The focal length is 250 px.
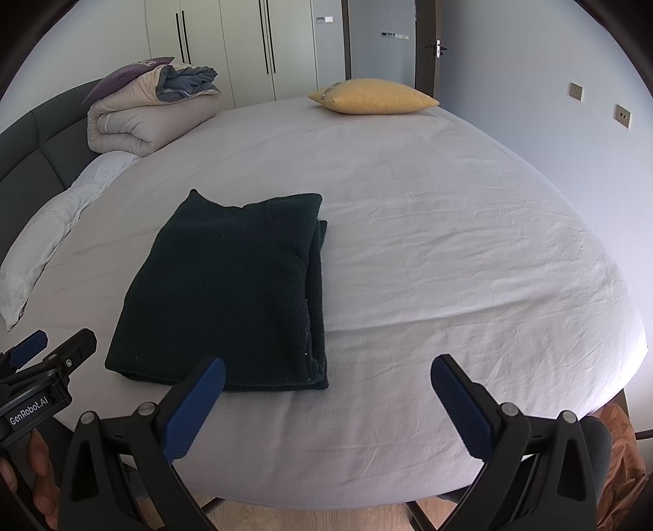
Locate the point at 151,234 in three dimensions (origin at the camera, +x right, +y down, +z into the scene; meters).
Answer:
(-0.333, -0.089, 0.383)

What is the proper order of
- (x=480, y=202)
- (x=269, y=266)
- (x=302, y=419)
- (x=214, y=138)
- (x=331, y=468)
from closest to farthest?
(x=331, y=468) → (x=302, y=419) → (x=269, y=266) → (x=480, y=202) → (x=214, y=138)

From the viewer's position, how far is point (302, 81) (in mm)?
1856

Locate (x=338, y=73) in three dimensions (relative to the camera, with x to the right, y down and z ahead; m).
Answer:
(0.130, -2.445, 2.188)

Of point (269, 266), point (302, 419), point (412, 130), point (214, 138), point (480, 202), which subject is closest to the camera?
point (302, 419)

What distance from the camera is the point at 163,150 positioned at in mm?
825

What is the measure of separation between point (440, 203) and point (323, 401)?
33.7cm

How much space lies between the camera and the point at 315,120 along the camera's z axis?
76.1 centimetres

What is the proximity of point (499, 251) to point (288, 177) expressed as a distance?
0.385 m

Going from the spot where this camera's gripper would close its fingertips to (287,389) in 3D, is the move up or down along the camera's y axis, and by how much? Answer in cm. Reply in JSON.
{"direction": "down", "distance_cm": 4.8}

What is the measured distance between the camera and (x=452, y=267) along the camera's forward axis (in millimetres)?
266

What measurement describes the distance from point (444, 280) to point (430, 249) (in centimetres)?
5.1

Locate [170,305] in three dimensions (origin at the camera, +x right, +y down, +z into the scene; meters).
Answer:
(-0.149, 0.022, 0.203)

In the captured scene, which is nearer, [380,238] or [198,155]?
[380,238]

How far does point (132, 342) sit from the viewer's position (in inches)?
7.13

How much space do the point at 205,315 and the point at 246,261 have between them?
6.5cm

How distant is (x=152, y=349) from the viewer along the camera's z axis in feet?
0.589

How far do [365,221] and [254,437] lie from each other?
0.283m

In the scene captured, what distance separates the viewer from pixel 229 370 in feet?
0.563

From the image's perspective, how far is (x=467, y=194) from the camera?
0.379m

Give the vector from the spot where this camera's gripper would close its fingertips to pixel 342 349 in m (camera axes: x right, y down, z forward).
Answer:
(0.012, 0.021, 0.080)

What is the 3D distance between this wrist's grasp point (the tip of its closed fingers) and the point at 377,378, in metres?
0.083

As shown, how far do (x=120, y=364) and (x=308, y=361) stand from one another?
7.38 inches

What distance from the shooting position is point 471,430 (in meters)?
0.068

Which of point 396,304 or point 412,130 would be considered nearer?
point 396,304

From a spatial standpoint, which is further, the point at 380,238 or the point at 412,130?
the point at 412,130

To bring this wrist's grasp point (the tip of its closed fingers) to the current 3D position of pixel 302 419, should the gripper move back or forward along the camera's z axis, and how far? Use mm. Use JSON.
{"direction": "forward", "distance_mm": 41}
